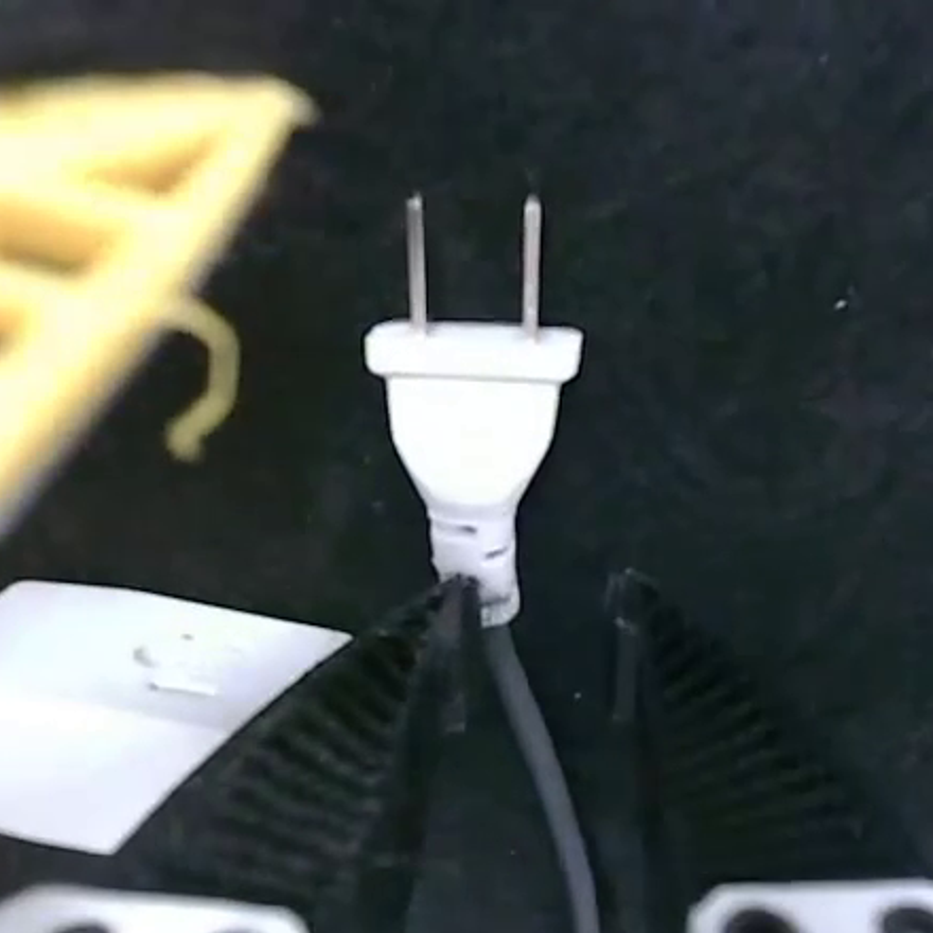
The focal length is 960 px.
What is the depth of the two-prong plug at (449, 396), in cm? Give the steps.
True size ~ 2.1 cm
Edge pixels: (381, 379), (556, 423)
Size in pixels = sqrt((556 - 381)**2 + (423 - 379)**2) = 180 px
Depth = focal length * true size / size in pixels = 960 * 2.1 / 180 = 11.2 cm
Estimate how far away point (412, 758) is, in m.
0.10
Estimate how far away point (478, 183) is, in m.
0.11
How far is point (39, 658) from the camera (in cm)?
11.2
